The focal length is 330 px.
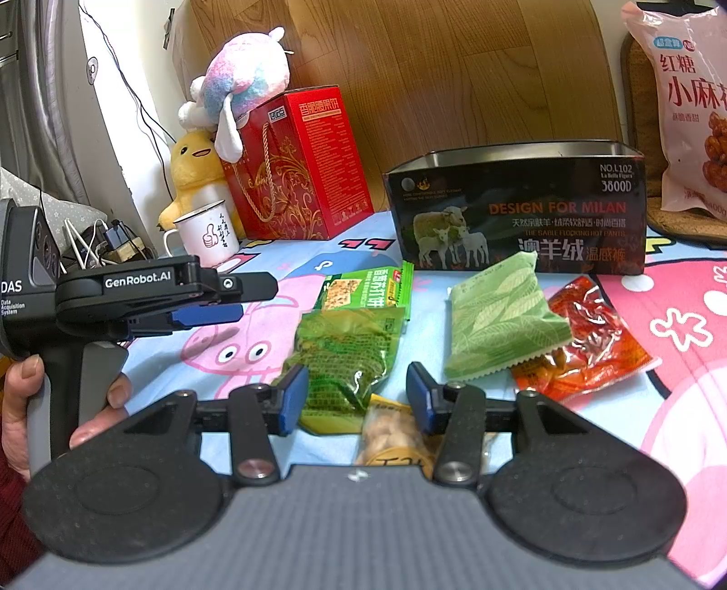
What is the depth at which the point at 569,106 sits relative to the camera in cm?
29.7

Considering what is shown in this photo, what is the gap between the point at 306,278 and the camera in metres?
0.332

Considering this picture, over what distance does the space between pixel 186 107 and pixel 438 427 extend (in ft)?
1.948

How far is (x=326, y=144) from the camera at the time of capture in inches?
15.83

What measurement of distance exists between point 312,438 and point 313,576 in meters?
0.130

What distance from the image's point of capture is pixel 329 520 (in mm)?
44

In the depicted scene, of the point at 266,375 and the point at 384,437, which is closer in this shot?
the point at 384,437

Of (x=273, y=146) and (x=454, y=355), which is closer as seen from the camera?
(x=454, y=355)

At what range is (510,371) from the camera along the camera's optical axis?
0.154m

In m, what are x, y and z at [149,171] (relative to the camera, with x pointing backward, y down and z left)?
(-0.688, -0.295, 0.508)

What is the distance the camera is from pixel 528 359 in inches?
5.53

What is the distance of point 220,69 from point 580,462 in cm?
51.3

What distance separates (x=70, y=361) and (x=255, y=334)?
0.151 meters

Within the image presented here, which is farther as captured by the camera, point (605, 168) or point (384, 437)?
point (605, 168)

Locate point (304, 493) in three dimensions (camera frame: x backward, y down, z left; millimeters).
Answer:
(-50, 35, 9)

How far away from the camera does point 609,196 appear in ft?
0.551

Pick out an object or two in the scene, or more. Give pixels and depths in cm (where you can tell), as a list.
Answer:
- white mug (207, 232): 45.8 cm
- pastel plush toy (241, 86): 37.0 cm
- open dark tin box (514, 213): 21.3 cm
- yellow nut packet (391, 436): 11.6 cm
- pale green packet (500, 318): 15.3 cm
- clear green-print packet (350, 354)

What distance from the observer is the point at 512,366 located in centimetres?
15.3
